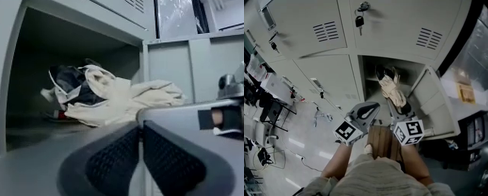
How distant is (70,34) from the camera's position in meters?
0.273

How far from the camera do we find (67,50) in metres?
0.424

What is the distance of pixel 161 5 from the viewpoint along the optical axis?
396mm

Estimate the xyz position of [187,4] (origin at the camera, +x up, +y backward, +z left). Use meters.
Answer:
(0.501, -0.608, -0.364)

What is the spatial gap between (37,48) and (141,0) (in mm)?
368

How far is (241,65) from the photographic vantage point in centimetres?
12.1

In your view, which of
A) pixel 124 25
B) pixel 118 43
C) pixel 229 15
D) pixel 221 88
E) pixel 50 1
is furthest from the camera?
pixel 229 15

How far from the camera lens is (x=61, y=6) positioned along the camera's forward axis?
0.165 m

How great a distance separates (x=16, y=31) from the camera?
14.4cm

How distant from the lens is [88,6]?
0.190m

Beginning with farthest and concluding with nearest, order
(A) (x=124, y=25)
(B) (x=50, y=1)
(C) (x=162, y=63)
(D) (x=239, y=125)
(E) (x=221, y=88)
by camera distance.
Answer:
(C) (x=162, y=63), (A) (x=124, y=25), (E) (x=221, y=88), (B) (x=50, y=1), (D) (x=239, y=125)

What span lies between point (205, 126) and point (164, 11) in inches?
16.86

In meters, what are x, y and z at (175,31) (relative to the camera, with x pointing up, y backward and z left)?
(0.244, -0.468, -0.204)

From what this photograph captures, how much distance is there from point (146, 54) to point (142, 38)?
3.5cm

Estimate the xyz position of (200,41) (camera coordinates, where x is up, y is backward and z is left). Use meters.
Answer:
(0.106, -0.238, -0.158)

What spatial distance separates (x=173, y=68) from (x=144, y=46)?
77 mm

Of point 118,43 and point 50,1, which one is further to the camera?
point 118,43

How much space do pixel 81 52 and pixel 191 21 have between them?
61.2 cm

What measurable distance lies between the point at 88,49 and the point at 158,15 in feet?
0.804

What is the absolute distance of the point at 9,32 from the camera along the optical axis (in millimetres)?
125

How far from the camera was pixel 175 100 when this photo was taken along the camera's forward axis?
0.173m

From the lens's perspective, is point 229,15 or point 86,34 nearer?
point 86,34
